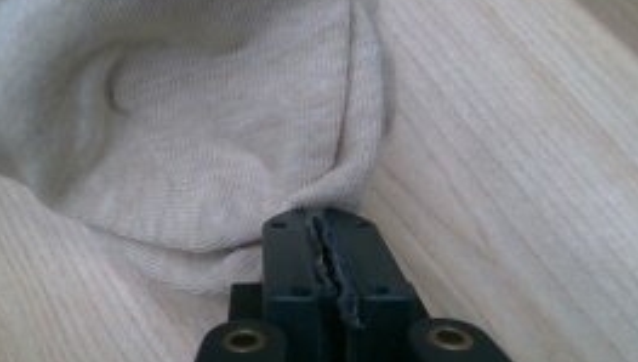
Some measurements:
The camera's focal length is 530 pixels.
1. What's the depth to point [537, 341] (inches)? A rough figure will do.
Around 4 in
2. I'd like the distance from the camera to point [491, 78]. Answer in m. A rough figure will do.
Around 0.13 m
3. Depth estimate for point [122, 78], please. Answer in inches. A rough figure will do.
Around 4 in
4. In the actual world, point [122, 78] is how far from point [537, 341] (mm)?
Around 98 mm
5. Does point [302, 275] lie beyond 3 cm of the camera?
Yes
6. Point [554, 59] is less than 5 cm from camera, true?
No
